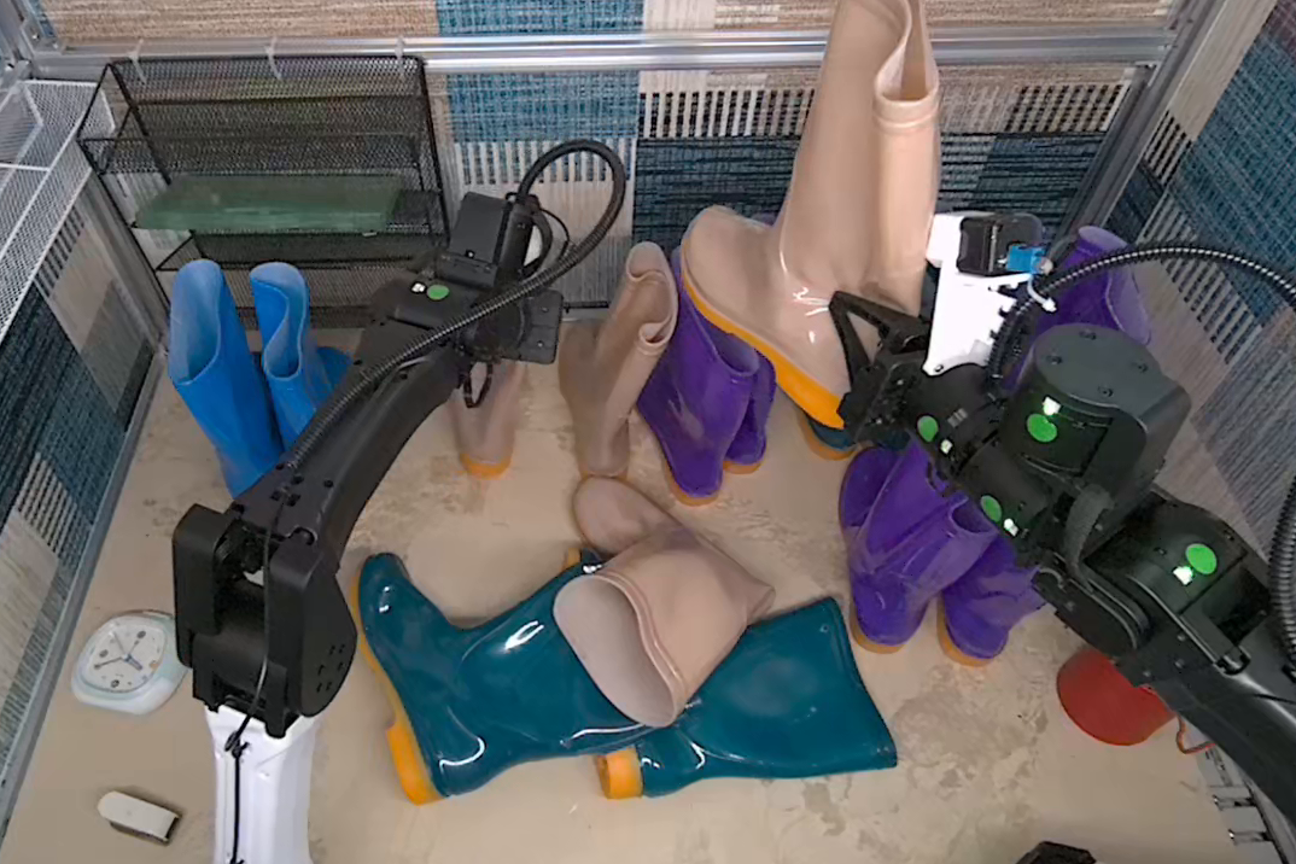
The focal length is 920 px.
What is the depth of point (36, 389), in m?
0.982
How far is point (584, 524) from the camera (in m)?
0.998
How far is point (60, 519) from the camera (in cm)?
102.3
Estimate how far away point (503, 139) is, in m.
1.071
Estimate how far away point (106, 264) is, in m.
1.135
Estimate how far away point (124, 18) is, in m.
0.937
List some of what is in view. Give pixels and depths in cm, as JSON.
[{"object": "blue boot standing left", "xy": [210, 360], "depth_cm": 82.6}, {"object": "green pad on shelf", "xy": [182, 203], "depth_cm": 99.7}]
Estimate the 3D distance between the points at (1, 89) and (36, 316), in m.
0.232
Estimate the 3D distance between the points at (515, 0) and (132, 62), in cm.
39.5
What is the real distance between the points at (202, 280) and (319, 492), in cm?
46.7
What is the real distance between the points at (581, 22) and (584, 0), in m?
0.025
